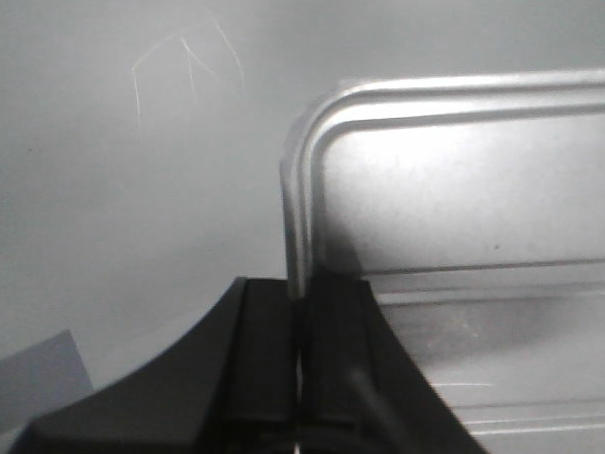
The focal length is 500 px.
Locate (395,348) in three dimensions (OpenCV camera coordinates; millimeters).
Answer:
(16, 21, 90)

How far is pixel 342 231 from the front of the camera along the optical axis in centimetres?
12.4

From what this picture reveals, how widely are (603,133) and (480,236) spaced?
36 mm

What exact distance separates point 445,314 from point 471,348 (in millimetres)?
14

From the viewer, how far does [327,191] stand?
119mm

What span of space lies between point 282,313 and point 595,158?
82 mm

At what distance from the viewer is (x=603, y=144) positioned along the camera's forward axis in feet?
0.39

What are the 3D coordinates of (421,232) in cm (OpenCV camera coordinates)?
(3.0, 0.1, 12.9)

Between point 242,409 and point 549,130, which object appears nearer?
point 242,409

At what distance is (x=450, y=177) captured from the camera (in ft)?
0.41

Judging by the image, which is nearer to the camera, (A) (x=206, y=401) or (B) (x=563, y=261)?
(A) (x=206, y=401)

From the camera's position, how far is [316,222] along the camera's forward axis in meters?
0.12

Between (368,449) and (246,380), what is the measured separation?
0.02 m

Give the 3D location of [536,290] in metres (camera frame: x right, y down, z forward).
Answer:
(0.063, 0.017, 0.138)

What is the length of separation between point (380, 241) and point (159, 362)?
0.216 ft

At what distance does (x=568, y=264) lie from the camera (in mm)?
133

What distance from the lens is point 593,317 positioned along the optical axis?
0.14 m

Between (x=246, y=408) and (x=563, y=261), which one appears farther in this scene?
(x=563, y=261)

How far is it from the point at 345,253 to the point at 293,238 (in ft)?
0.06

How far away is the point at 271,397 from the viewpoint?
79mm

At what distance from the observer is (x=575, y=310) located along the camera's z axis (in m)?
0.14
